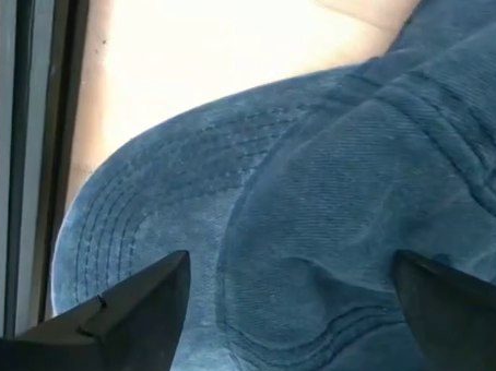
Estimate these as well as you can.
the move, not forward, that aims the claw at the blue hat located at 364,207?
22 mm to the right / 17 mm up
